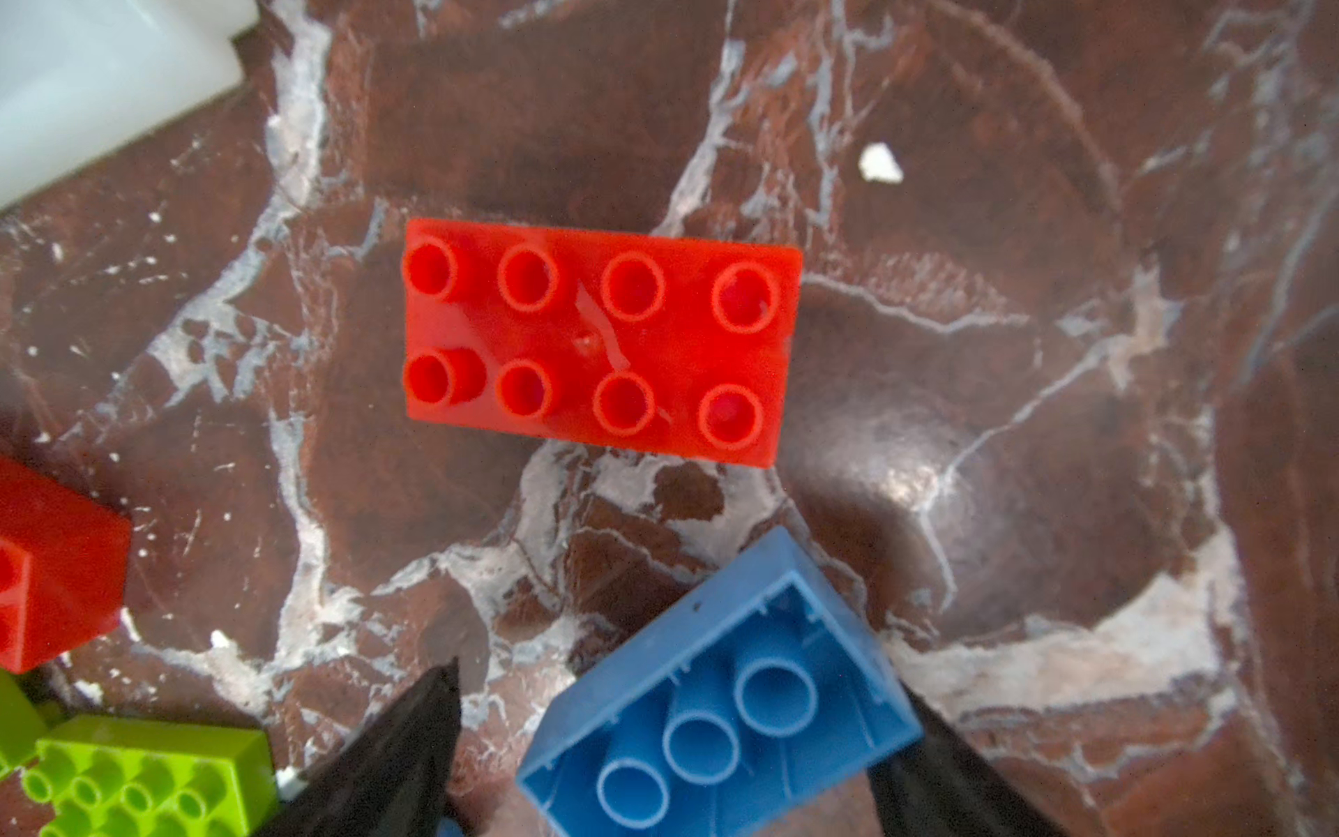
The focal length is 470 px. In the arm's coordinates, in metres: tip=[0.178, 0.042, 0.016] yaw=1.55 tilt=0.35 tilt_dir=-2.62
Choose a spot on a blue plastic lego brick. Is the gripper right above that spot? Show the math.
Blue plastic lego brick: pixel (724, 724)
Going straight down, the gripper lands at: (646, 691)
Error right in the picture ≈ 0.015 m
Error up in the picture ≈ 0.005 m (measured in the arm's xy plane; from this camera angle, the point appears below the landing spot)
Picture right, in the arm's axes = (cos(yaw), sin(yaw)) = (cos(1.55), sin(1.55)) = (0.021, 1.000)
Picture up, in the arm's axes = (-sin(yaw), cos(yaw)) = (-1.000, 0.021)
Move = error right × picture right + error up × picture up = 0.015 × (0.021, 1.000) + 0.005 × (-1.000, 0.021) = (-0.005, 0.015) m
Target = tip + move = (0.178, 0.042) + (-0.005, 0.015) = (0.173, 0.057) m
Length of the move = √((-0.005)² + 0.015²) = 0.016 m
Lined up (within 0.02 m)? 0.016 < 0.02, so yes
